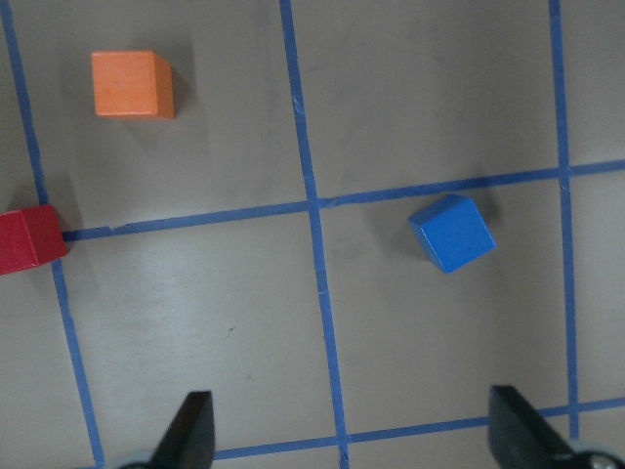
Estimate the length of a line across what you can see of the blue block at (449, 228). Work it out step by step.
True size: about 6.1 cm
Endpoints: (435, 202), (468, 262)
Size in pixels = sqrt((468 - 435)^2 + (262 - 202)^2) = 68 px
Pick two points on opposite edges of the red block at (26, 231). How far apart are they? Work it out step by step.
True size: about 4.7 cm
Endpoints: (21, 210), (34, 266)
Size in pixels = sqrt((34 - 21)^2 + (266 - 210)^2) = 57 px
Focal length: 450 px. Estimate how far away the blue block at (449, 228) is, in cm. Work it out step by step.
Depth = focal length * true size / size in pixels = 450 * 6.1 / 68 = 40.4 cm
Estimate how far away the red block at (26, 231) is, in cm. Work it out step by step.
Depth = focal length * true size / size in pixels = 450 * 4.7 / 57 = 37.1 cm
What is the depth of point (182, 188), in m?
0.419
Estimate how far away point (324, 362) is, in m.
0.448
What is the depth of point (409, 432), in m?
0.462
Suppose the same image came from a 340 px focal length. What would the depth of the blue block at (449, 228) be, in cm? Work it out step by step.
Depth = focal length * true size / size in pixels = 340 * 6.1 / 68 = 30.5 cm
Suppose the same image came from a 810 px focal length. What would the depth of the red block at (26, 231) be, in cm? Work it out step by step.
Depth = focal length * true size / size in pixels = 810 * 4.7 / 57 = 66.8 cm
